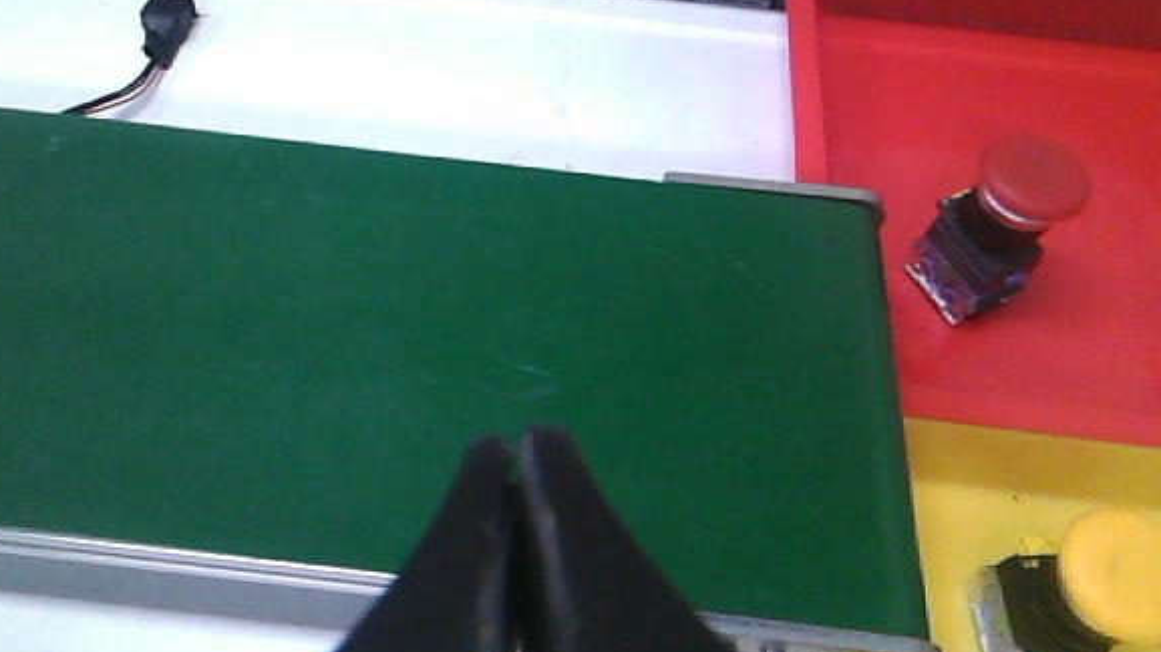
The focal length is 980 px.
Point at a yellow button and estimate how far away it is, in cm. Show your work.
Pixel: (1077, 584)
Opposite edges: (1108, 508), (1108, 636)
Size in the image = 636 - 508 = 128 px
Real size ~ 3.8 cm
Distance = focal length * real size / size in the image = 980 * 3.8 / 128 = 29.1 cm
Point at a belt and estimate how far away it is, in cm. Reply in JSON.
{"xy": [379, 327], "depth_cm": 31.2}
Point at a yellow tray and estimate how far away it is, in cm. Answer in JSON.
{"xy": [999, 494], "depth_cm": 35.3}
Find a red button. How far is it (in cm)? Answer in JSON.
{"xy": [999, 222], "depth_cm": 35.1}
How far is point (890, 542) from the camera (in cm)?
27.8
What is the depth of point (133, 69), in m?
0.456
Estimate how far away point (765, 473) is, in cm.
28.8
